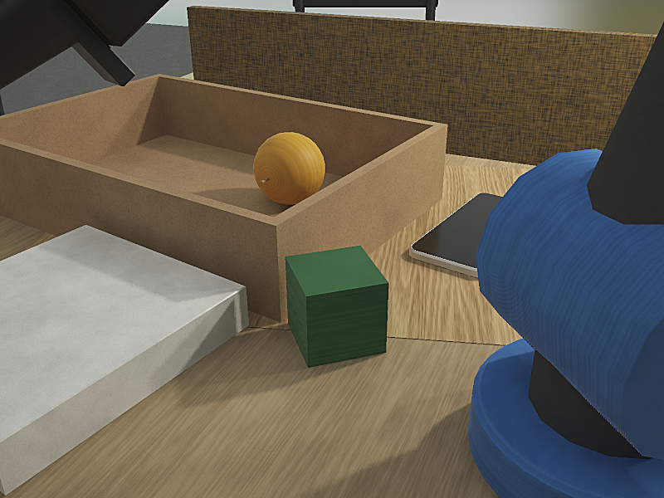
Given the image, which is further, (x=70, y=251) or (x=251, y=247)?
(x=70, y=251)

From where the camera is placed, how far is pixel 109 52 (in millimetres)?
206

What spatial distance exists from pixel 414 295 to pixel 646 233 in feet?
0.81

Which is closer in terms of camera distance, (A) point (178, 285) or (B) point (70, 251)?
(A) point (178, 285)

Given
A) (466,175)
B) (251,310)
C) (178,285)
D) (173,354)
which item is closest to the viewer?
(173,354)

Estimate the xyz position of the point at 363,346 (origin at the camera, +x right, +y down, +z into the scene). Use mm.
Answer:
(20, 62, 431)

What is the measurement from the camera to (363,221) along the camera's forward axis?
0.54 m

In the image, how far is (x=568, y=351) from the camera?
284 mm

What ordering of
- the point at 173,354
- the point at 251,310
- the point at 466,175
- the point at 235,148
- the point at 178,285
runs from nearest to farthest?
the point at 173,354, the point at 178,285, the point at 251,310, the point at 466,175, the point at 235,148

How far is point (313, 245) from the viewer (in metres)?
0.48

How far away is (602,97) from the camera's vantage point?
3.013ft

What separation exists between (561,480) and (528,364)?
82 mm

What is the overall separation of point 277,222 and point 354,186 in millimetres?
92

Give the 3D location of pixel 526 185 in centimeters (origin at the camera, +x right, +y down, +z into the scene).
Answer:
(9.4, -3.1, 32.5)

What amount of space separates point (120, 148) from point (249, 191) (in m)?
0.20

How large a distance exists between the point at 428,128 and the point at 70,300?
1.164 ft

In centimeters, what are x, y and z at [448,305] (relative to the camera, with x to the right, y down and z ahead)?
(8.5, 4.1, 49.0)

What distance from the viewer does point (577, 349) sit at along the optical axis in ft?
0.90

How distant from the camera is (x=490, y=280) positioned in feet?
1.11

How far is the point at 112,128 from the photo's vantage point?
76.4cm

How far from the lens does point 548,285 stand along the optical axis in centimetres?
29.3

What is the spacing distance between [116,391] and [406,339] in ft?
0.62
